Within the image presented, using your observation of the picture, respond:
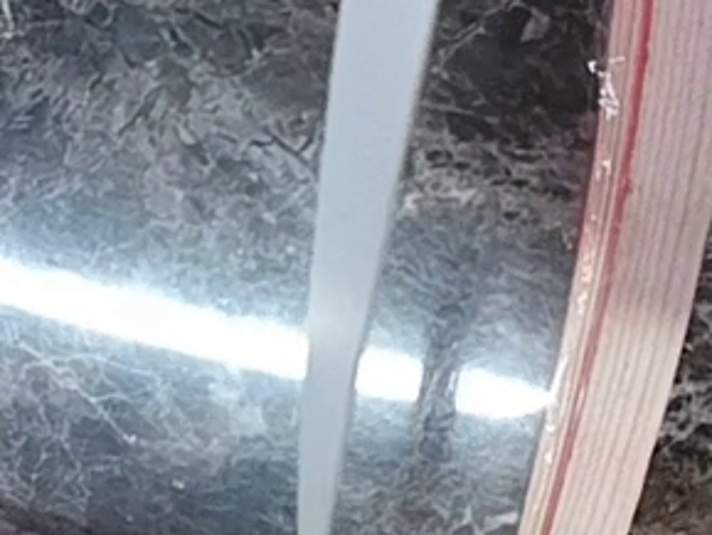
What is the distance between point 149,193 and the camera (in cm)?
17.1

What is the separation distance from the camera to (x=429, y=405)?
0.175 metres

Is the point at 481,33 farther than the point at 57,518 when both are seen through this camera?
No

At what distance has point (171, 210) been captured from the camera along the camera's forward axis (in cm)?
17.1

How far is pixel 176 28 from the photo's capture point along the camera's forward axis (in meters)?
0.158

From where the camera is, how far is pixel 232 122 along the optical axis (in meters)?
0.162

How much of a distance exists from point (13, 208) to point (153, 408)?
55 millimetres

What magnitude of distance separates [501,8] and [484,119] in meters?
0.021

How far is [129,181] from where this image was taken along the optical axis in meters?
0.170

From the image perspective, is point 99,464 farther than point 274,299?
Yes

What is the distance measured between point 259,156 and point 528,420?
7.7 centimetres

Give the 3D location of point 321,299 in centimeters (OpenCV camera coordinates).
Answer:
(-0.7, 0.6, 17.1)

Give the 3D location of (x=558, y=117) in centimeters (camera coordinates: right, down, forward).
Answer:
(3.7, -2.7, 15.0)

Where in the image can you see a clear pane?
(149,304)

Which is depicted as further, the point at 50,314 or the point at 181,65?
the point at 50,314

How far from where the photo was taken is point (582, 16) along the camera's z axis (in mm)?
143

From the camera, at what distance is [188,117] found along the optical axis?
164mm

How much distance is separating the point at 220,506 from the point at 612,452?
93 mm
